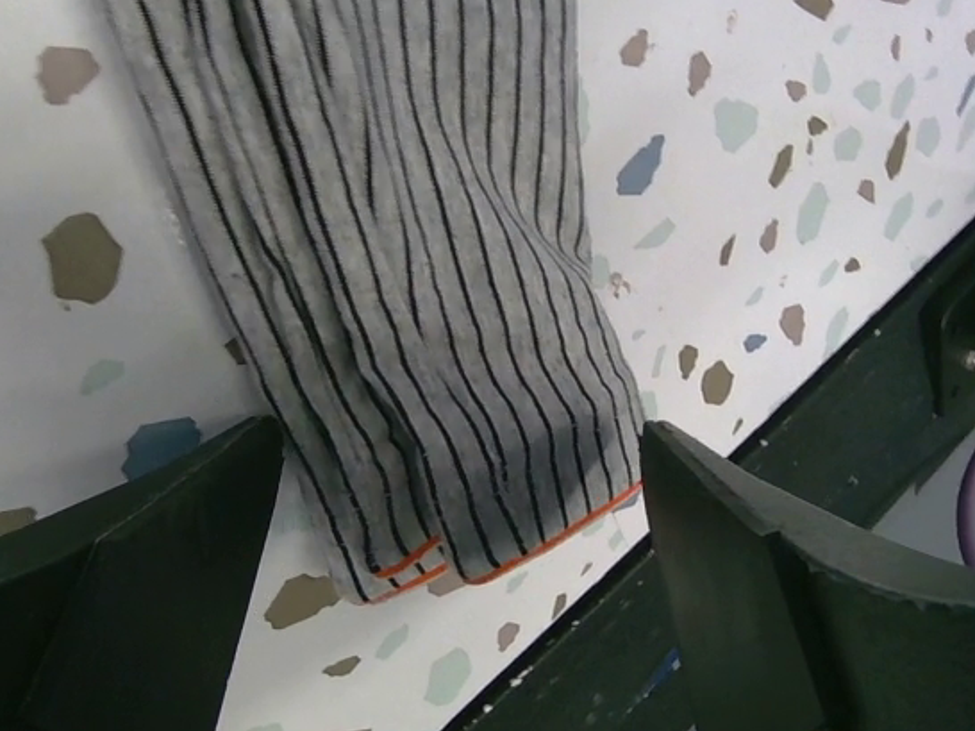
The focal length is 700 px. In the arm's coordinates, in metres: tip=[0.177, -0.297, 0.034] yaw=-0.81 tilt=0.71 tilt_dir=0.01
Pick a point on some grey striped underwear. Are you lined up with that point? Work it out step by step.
Grey striped underwear: pixel (352, 56)
Spot straight below the gripper: (458, 435)
Offset right in the picture ≈ -0.015 m
Offset up in the picture ≈ 0.075 m
Picture right, in the arm's axes = (cos(yaw), sin(yaw)) = (cos(-0.81), sin(-0.81)) = (0.689, -0.724)
Picture up, in the arm's axes = (-sin(yaw), cos(yaw)) = (0.724, 0.689)
Move = offset right * picture right + offset up * picture up = -0.015 * (0.689, -0.724) + 0.075 * (0.724, 0.689) = (0.044, 0.063) m
Target = tip + move = (0.177, -0.297) + (0.044, 0.063) = (0.221, -0.234) m
Length of the move = sqrt(0.044^2 + 0.063^2) = 0.077 m
Lined up (within 0.02 m)? 0.077 >= 0.02, so no
